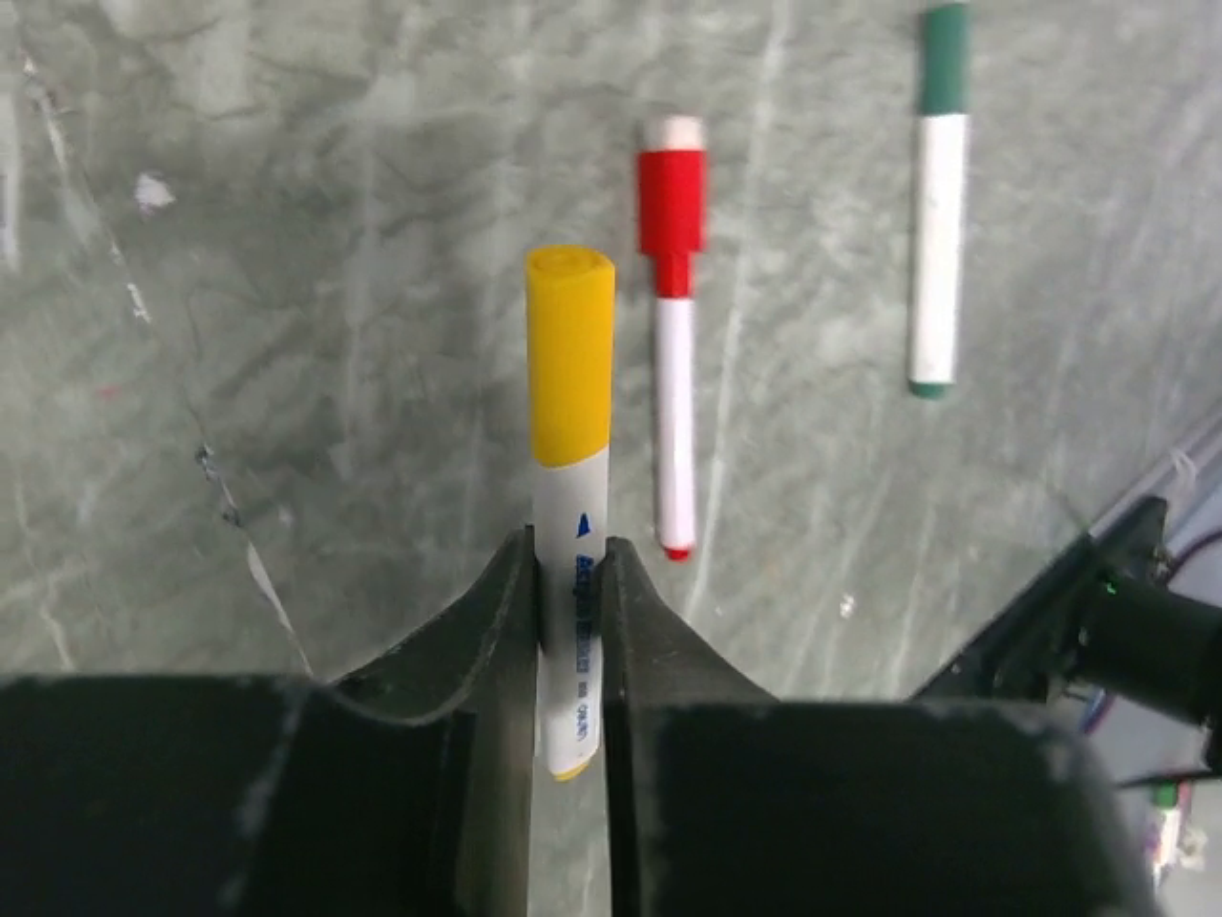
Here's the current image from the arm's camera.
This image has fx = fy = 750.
the yellow cap near (569, 277) grasp width	1.2cm
camera-to-yellow cap near (569, 277) distance	9.5cm
the yellow cap near (569, 277) estimated length	3.1cm
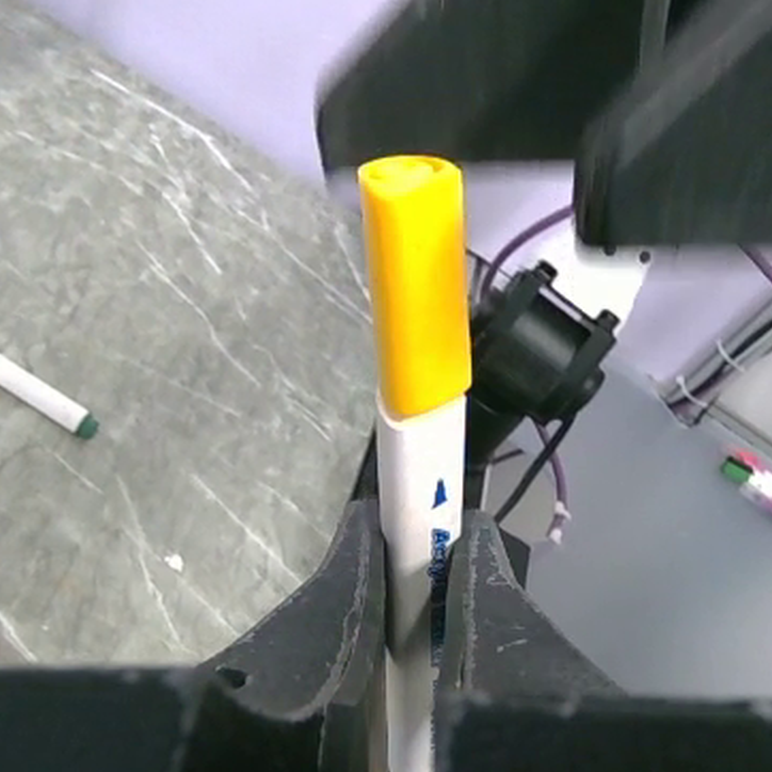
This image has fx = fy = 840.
camera-to-yellow cap near (412, 193) distance	9.4cm
